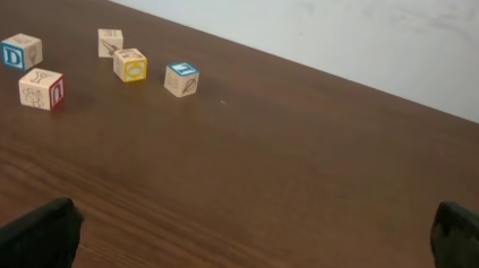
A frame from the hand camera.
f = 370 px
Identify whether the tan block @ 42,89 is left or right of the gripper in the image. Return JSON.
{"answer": "left"}

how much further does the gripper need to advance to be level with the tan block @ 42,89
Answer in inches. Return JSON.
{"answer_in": 10.1}

